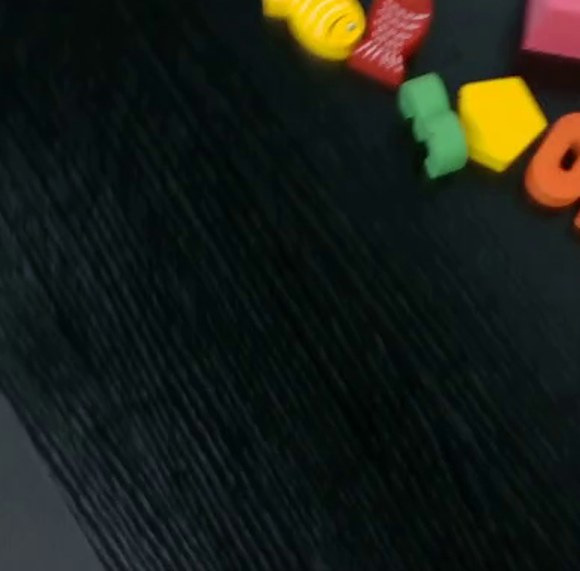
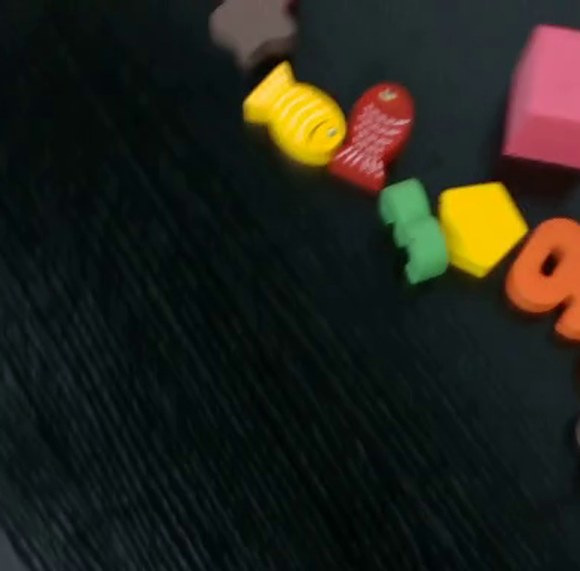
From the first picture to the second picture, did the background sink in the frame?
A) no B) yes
B) yes
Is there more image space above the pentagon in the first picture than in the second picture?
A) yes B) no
B) no
